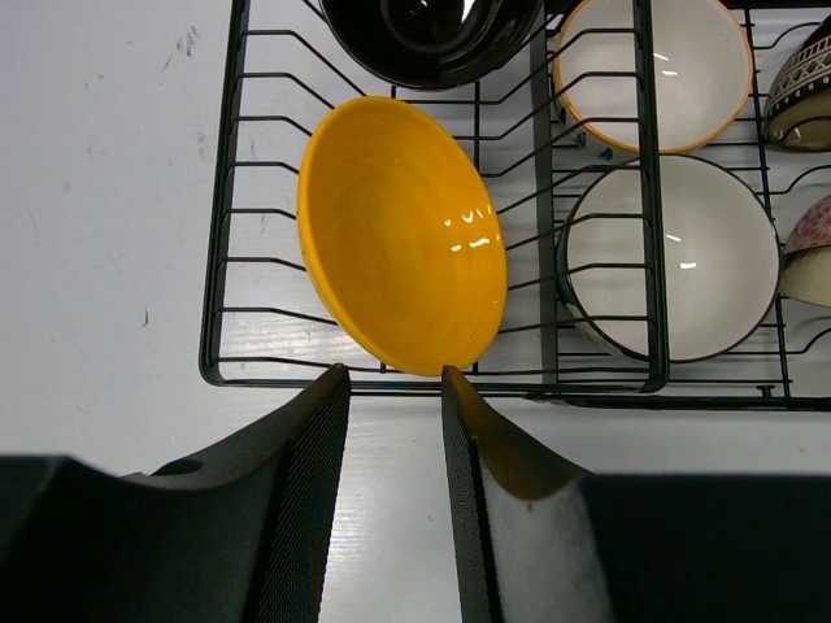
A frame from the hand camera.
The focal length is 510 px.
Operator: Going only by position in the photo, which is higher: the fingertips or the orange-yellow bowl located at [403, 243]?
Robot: In the photo, the orange-yellow bowl located at [403, 243] appears higher than the fingertips.
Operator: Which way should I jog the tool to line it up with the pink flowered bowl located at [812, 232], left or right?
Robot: Confirmed: right.
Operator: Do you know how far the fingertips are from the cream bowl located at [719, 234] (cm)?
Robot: The cream bowl located at [719, 234] is 22.3 cm away.
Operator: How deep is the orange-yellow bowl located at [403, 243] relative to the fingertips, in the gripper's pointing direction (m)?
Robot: 0.100 m.
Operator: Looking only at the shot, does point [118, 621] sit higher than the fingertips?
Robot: No.
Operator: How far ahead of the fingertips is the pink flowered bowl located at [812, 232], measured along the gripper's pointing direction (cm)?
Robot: 13.3 cm along the approach axis.
